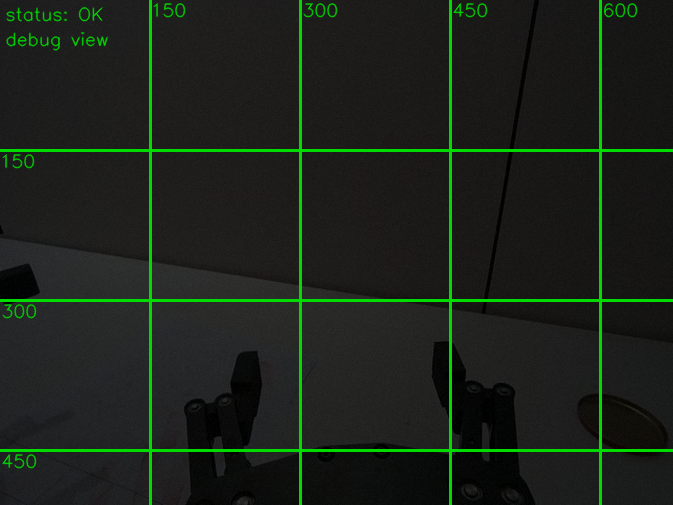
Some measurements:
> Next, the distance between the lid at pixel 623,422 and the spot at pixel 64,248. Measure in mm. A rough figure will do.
Around 791 mm, point to point.
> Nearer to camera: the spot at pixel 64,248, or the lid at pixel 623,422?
Going with the lid at pixel 623,422.
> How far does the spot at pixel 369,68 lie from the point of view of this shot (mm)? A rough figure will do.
Somewhere near 443 mm.
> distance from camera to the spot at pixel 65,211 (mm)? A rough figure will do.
669 mm from the camera.
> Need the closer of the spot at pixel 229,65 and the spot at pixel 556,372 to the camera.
Looks like the spot at pixel 556,372.
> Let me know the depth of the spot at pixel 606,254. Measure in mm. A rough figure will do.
It's about 440 mm away.
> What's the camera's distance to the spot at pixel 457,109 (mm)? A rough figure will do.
431 mm.
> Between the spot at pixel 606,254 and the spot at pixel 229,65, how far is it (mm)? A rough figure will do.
Looks like 475 mm.
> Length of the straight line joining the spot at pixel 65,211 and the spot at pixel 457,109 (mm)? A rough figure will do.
~622 mm
